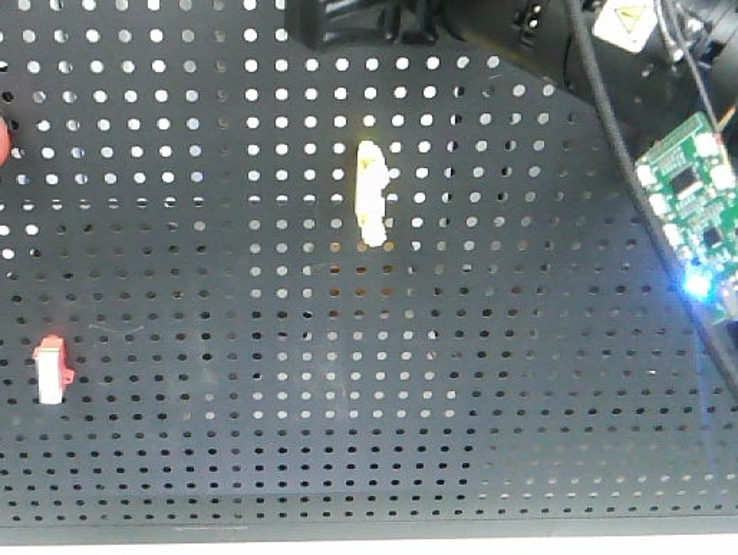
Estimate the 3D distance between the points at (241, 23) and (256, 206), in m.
0.103
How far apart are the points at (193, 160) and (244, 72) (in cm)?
5.7
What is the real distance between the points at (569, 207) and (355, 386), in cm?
17.3
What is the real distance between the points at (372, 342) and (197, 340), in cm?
11.0
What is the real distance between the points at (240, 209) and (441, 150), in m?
0.117
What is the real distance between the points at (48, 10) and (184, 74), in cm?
7.3
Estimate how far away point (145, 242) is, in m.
0.410
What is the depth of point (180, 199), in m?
0.399
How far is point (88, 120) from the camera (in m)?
0.374
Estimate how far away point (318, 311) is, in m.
0.434
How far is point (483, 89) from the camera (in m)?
0.375
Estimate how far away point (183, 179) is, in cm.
39.3
